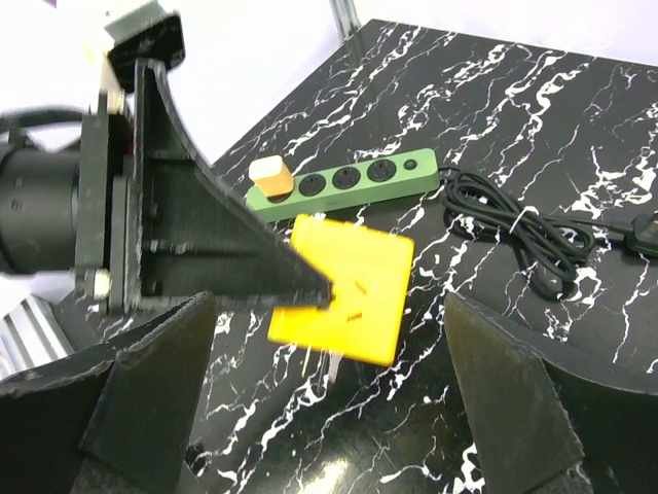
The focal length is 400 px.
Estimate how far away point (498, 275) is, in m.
0.410
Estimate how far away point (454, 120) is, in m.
0.546
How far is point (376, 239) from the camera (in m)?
0.189
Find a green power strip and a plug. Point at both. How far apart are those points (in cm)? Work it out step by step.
Green power strip: pixel (405, 174), depth ≈ 47.9 cm
Plug: pixel (641, 241), depth ≈ 36.8 cm
Gap across the image ≈ 21.5 cm
Depth gap = 47.9 - 36.8 = 11.1 cm
Total distance = sqrt(gap across the image^2 + depth gap^2) = sqrt(21.5^2 + 11.1^2) = 24.2 cm
